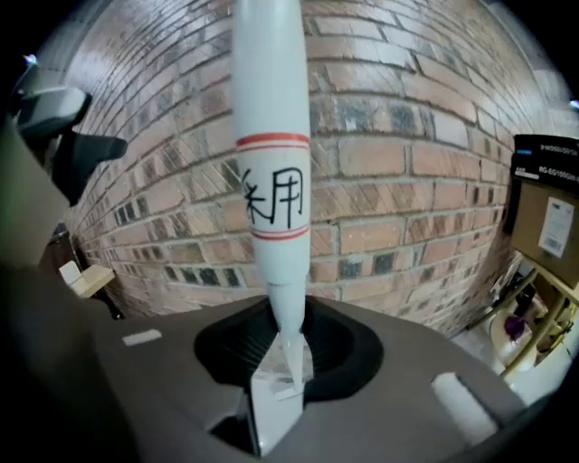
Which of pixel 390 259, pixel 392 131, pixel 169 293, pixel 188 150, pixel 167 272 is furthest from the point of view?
pixel 169 293

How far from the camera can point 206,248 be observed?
0.235 meters

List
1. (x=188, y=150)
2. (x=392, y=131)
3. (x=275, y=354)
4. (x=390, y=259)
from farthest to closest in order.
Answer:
(x=275, y=354) > (x=390, y=259) > (x=188, y=150) > (x=392, y=131)

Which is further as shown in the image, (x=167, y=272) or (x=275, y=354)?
(x=275, y=354)

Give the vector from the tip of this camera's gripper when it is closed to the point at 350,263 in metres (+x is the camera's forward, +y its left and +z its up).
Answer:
(0.120, -0.112, -0.006)

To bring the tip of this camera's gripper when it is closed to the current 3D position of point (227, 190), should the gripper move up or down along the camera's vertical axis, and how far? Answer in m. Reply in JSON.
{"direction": "up", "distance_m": 0.114}

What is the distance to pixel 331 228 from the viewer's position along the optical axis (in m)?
0.206

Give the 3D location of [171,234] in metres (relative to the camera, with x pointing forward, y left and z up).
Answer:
(0.232, 0.250, -0.010)

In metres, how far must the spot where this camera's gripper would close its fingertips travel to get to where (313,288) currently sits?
0.162

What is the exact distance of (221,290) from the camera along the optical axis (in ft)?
0.890

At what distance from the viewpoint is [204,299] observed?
0.292m

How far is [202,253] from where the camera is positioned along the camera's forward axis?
24.1cm

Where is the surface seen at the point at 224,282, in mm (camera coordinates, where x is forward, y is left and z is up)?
(261, 139, -111)

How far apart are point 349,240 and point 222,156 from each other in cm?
23.6

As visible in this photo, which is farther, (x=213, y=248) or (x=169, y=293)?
(x=169, y=293)

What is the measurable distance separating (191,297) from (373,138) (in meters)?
0.513

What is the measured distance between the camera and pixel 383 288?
0.244 meters

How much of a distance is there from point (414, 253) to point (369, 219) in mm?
135

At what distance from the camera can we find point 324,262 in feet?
0.749

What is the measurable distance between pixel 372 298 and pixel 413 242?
0.479 ft

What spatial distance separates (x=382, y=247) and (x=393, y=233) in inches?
1.18

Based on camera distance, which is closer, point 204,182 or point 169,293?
point 204,182

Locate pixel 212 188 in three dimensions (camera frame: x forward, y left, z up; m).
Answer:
(0.194, 0.125, 0.066)

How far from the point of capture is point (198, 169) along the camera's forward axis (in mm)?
184

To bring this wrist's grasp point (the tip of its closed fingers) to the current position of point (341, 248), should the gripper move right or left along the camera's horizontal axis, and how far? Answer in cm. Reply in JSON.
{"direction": "right", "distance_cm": 9.0}

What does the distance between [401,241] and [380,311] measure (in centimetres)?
18.9

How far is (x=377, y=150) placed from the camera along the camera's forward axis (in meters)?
0.159
